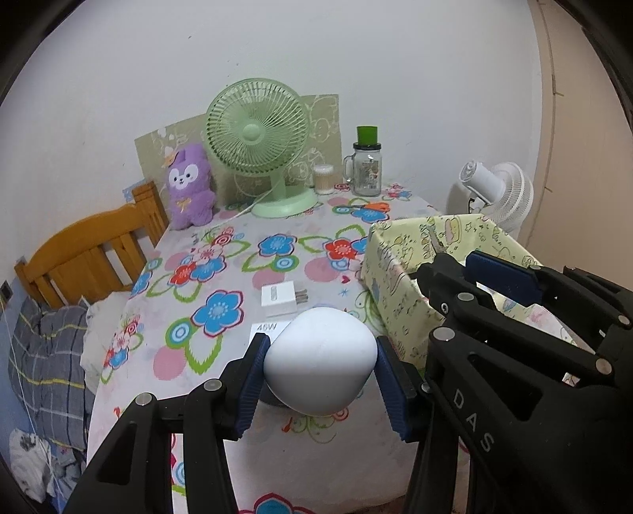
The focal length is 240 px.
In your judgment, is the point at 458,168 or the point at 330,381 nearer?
the point at 330,381

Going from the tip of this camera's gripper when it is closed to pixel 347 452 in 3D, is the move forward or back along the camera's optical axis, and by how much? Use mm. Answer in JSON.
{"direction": "forward", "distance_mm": 50}

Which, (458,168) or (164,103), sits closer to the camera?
(164,103)

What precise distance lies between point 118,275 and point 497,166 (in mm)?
1466

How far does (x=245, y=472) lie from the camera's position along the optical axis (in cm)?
16.5

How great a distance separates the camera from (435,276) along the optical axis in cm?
11.7

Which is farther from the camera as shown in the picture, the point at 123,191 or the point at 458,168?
the point at 458,168

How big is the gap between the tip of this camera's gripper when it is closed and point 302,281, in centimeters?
24.3

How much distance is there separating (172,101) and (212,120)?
9.90 inches

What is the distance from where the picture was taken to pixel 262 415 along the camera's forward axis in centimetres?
21.5

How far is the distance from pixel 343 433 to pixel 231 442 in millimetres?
112

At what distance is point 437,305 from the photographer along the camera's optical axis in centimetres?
10.6

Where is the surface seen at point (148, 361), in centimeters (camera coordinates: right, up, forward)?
(-24.0, -12.0, 26.4)

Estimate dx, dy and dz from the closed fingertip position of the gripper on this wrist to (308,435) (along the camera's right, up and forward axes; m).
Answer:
(-0.010, -0.117, 0.066)

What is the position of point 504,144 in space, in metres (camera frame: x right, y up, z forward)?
(0.799, 0.571, 0.705)

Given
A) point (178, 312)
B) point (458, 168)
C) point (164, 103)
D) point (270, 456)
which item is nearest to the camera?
point (270, 456)

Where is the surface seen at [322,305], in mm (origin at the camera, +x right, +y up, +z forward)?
(4, -40, 329)

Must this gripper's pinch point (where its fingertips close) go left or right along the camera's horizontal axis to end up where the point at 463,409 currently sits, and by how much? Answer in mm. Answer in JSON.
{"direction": "right", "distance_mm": 36}

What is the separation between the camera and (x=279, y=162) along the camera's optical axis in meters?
0.458

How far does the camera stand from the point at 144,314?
33.7 centimetres

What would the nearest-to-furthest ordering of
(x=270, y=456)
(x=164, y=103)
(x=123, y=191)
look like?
(x=270, y=456), (x=164, y=103), (x=123, y=191)

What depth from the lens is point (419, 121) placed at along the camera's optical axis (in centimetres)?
62.6

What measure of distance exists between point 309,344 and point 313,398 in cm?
2.4

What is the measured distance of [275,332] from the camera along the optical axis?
0.869 ft

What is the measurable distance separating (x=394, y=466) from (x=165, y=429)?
7.81 inches

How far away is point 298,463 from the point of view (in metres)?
0.174

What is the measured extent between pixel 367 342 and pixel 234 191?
672 mm
